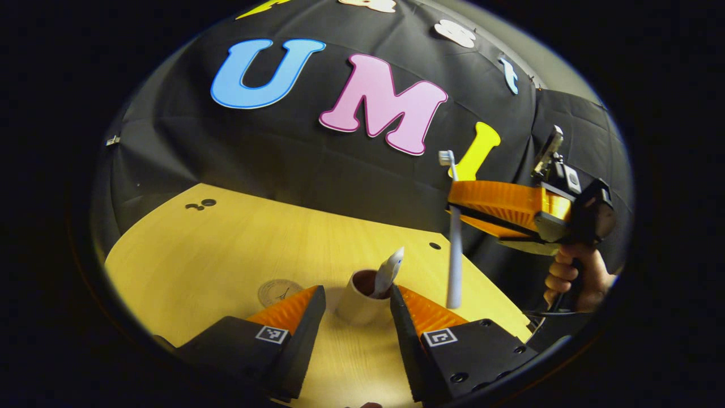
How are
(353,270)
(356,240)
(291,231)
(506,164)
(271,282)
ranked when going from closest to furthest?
(271,282) → (353,270) → (291,231) → (356,240) → (506,164)

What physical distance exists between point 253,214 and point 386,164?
46.5 cm

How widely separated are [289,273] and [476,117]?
84.2 cm

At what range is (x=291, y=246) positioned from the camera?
43.0 cm

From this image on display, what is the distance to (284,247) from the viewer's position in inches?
16.36

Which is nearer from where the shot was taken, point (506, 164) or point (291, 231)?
point (291, 231)

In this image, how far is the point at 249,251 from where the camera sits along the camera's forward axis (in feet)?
1.146

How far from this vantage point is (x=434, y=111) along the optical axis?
50.0cm

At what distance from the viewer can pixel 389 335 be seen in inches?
10.25

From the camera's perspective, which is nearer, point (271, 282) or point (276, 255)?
point (271, 282)

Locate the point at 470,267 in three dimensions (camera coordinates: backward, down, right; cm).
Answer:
(-61.0, 26.6, 44.1)

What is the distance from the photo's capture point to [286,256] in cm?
38.8

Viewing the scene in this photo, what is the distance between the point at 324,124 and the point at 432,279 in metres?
0.609

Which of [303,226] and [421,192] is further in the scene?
[421,192]

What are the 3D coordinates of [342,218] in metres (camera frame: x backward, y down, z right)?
(-0.669, 0.038, -0.075)

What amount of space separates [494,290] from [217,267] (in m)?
0.825

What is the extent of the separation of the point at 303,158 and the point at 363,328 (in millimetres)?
538

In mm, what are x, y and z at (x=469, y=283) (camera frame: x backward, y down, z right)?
(-494, 284, 363)

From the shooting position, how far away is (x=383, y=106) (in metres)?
0.469

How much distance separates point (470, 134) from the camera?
0.558m

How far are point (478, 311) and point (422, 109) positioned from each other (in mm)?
725

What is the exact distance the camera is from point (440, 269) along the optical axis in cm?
53.8

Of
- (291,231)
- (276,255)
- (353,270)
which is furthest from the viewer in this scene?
(291,231)
